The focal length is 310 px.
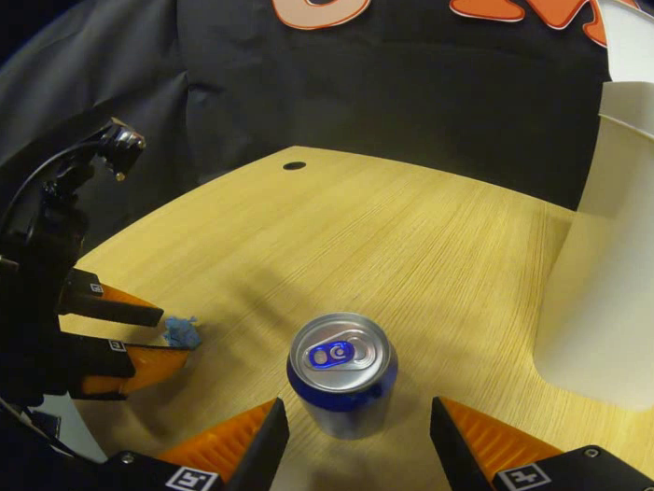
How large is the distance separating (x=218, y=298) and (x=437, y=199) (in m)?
0.333

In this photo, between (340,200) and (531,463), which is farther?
(340,200)

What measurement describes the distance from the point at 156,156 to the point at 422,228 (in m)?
0.580

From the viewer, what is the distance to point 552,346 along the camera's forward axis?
0.153 m

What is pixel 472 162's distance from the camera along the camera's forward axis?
0.454m

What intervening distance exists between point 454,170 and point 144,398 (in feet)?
1.872

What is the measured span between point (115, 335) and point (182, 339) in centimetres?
10.7

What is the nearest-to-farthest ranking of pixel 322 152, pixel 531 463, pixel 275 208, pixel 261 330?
pixel 531 463
pixel 261 330
pixel 275 208
pixel 322 152

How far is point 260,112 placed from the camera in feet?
2.011

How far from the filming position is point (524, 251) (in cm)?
29.7

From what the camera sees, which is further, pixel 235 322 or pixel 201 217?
pixel 201 217

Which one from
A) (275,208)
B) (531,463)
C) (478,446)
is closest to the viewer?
(531,463)

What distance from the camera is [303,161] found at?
58.1cm

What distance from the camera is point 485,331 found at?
215mm

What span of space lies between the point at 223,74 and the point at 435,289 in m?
0.658

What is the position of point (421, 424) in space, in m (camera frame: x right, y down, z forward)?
(0.061, 0.133, 0.157)

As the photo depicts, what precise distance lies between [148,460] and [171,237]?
386 millimetres

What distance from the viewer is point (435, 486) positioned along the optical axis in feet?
0.377

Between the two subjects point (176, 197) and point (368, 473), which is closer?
point (368, 473)

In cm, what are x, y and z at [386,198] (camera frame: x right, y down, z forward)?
(8.6, -8.0, 42.8)

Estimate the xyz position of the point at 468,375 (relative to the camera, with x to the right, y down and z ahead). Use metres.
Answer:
(0.104, 0.107, 0.183)

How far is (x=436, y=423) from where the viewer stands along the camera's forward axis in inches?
4.42

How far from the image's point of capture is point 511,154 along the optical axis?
391mm
